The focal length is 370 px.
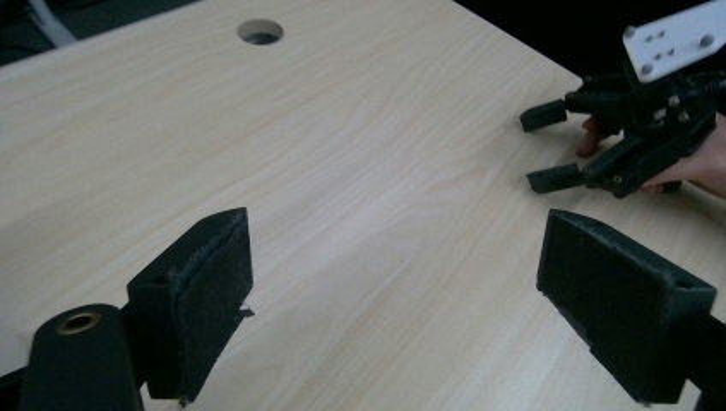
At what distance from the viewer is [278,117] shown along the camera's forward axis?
1.123ft

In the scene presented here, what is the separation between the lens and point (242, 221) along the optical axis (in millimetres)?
89

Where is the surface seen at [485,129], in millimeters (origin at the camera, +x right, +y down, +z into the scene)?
(123, -77, 373)

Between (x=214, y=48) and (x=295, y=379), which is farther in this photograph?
(x=214, y=48)

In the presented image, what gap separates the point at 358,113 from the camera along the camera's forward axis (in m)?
0.359

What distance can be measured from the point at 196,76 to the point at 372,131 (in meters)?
0.178

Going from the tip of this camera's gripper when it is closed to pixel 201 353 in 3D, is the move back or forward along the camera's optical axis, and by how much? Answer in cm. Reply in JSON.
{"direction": "back", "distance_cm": 4.3}

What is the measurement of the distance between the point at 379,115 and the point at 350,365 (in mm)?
229

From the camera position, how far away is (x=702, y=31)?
0.802ft

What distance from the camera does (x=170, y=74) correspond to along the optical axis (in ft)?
1.153

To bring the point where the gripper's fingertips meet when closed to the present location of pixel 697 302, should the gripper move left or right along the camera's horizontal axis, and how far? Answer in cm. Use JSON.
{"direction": "right", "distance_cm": 4.7}

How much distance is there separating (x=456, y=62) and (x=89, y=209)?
38.2 centimetres

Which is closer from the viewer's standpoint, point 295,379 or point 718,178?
point 295,379

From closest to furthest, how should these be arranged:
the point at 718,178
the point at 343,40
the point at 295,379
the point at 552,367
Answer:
the point at 295,379 < the point at 552,367 < the point at 718,178 < the point at 343,40

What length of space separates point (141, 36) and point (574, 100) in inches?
16.80

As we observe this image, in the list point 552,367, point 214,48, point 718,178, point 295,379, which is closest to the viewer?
point 295,379

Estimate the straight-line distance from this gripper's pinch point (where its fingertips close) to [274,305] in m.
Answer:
0.165

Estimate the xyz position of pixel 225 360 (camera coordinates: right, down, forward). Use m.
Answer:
(-0.086, 0.096, 0.229)

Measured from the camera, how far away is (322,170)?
0.317 meters

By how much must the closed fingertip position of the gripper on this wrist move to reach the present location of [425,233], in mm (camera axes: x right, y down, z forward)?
(40, 15, 184)

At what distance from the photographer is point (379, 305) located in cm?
26.1

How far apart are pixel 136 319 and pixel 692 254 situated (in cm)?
41.5

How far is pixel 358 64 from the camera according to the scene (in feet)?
1.306

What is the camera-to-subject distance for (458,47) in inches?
17.37

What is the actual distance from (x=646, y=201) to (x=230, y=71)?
418 mm

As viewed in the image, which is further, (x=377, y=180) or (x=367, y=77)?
(x=367, y=77)

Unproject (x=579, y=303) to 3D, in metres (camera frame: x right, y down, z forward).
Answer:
(0.049, 0.022, 0.083)
